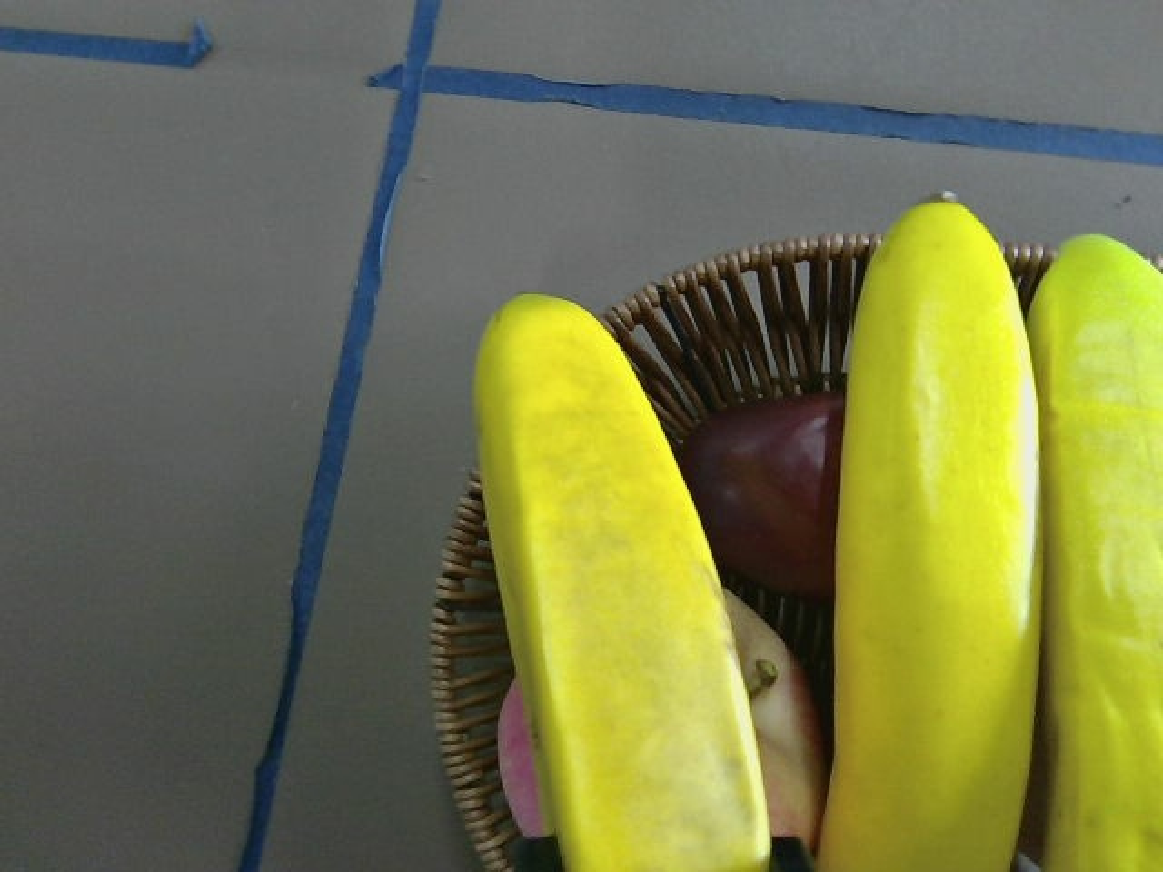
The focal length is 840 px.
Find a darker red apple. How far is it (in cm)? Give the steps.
Location: (760, 462)
Opposite edges: (752, 580), (762, 401)
Size in the image = √((762 - 752)² + (580 - 401)²) = 179 px
Actual size ≈ 4.8 cm
Distance = focal length × actual size / size in the image = 840 × 4.8 / 179 = 22.5 cm
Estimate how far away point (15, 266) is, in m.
0.339
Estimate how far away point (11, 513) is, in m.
0.329
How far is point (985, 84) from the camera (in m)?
0.272
